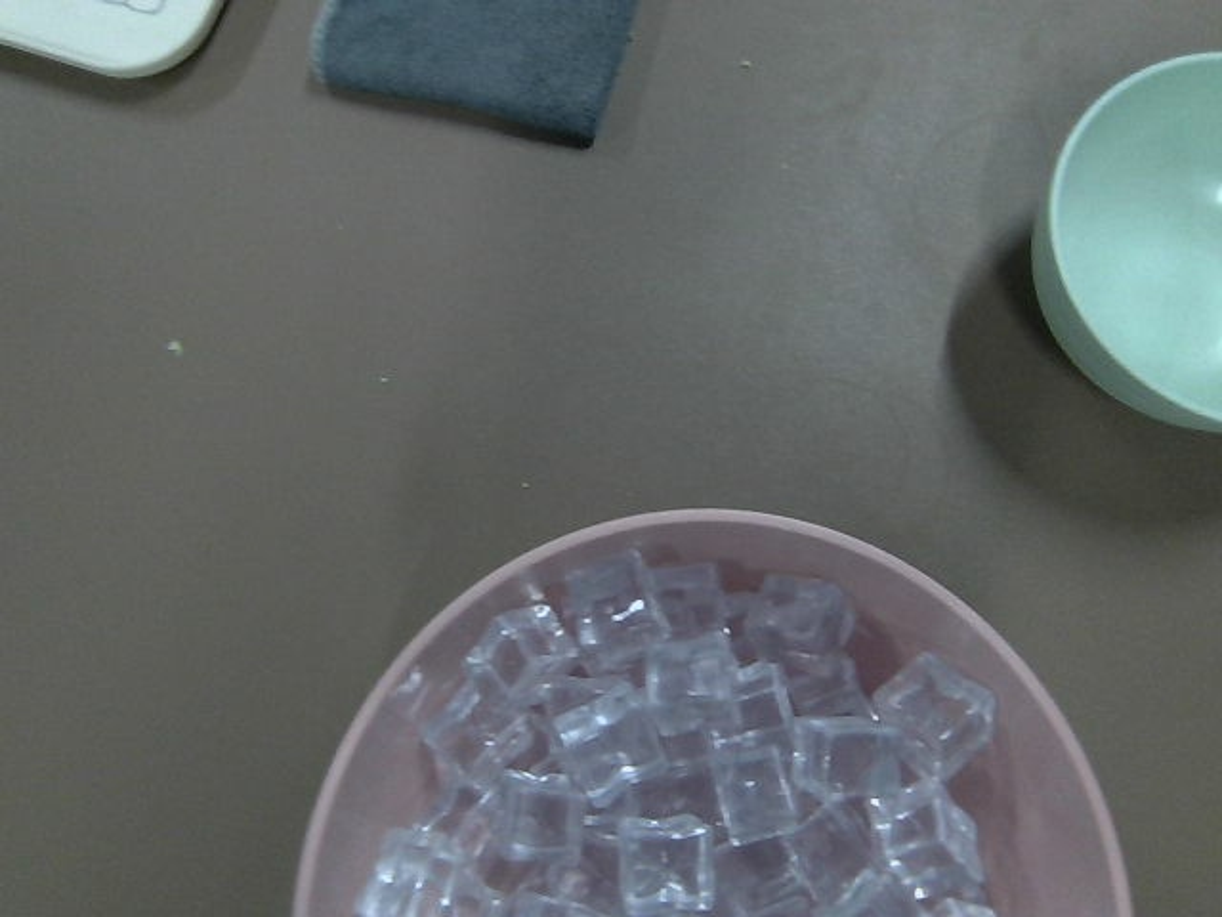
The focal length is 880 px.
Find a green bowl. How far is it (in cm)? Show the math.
Position in the image: (1127, 243)
Endpoints: (1127, 79), (1127, 404)
Size in pixels = 404 - 79 = 325 px
Actual size ≈ 11.2 cm
Depth = focal length * actual size / size in pixels = 880 * 11.2 / 325 = 30.3 cm
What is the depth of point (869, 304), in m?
0.344
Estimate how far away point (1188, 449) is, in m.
0.329
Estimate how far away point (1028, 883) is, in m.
0.236
